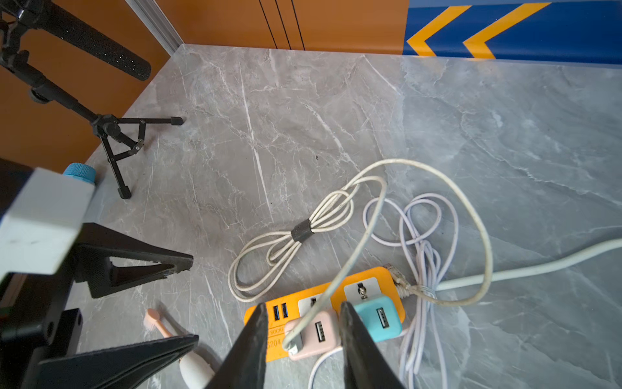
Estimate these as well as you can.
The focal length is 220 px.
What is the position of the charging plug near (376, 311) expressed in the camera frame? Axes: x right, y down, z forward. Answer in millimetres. (56, 87, 168)
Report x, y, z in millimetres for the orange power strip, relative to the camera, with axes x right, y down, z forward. (-21, 118, 228)
